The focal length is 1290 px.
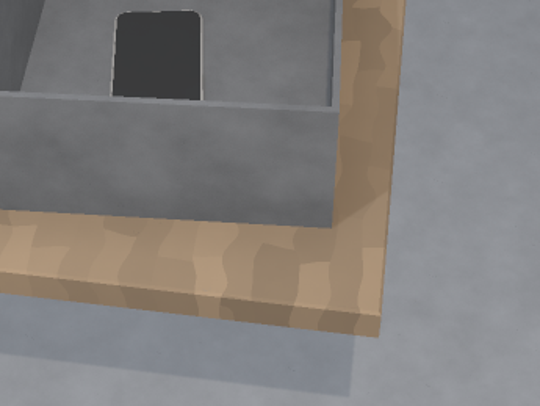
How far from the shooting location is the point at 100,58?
1.059 metres

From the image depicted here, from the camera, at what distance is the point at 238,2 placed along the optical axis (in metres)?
1.106

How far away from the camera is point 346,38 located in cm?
108.1

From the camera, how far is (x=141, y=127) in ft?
2.885

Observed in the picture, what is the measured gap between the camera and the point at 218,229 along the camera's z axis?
0.946 meters

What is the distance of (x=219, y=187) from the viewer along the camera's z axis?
0.921m
